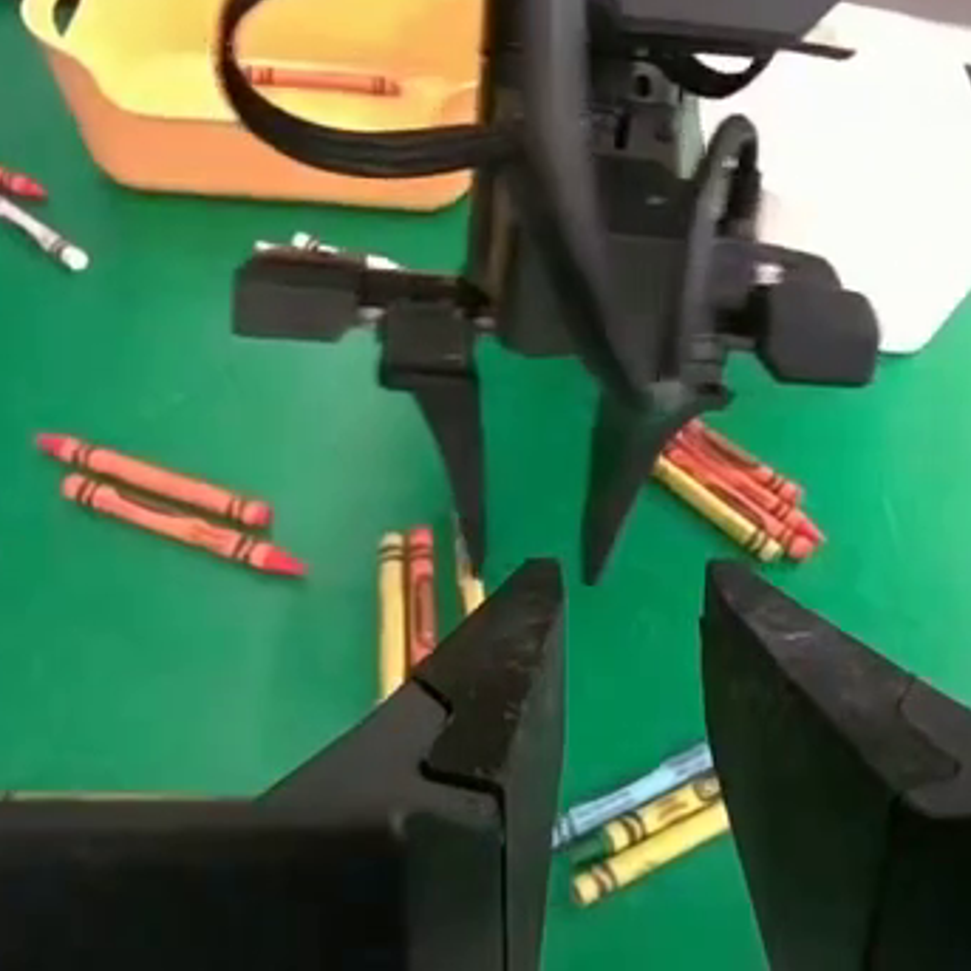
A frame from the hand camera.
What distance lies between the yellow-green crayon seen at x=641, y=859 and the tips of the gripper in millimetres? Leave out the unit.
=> 193
